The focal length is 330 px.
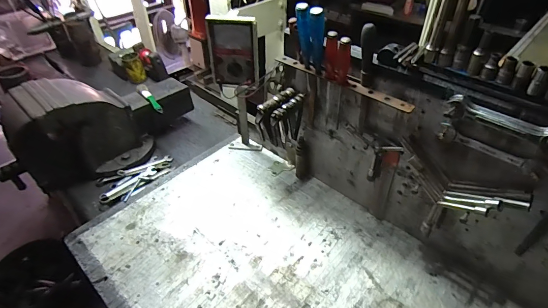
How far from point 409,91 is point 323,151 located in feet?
1.034

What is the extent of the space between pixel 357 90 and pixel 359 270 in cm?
39.5

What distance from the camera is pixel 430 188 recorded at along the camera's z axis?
0.595 metres

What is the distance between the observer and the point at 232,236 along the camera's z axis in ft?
2.652

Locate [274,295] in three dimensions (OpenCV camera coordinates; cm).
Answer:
(0.2, 29.8, 69.4)

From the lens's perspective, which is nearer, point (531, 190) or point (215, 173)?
point (531, 190)

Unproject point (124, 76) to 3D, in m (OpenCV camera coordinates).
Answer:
(-0.726, -0.376, 1.592)

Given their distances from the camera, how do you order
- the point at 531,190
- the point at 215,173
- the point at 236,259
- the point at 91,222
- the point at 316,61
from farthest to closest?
the point at 215,173 > the point at 91,222 > the point at 236,259 > the point at 316,61 > the point at 531,190

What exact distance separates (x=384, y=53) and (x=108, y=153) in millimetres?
832

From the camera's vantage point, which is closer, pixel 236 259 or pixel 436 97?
pixel 436 97

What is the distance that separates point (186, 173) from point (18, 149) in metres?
0.416

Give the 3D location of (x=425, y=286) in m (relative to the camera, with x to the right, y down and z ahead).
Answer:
(0.322, 0.283, 0.700)

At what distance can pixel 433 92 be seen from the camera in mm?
577

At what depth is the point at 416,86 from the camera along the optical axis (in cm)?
59.4

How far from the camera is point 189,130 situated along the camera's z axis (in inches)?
48.05

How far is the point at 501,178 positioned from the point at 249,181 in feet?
1.995

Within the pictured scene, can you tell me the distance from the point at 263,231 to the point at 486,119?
21.04 inches

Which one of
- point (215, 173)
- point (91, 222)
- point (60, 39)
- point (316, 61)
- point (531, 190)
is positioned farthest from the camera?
point (60, 39)

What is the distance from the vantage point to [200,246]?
79.1 cm

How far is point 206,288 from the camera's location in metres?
0.707

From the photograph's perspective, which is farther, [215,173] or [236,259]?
[215,173]

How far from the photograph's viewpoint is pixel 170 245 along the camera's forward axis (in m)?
0.791

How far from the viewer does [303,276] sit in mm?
722
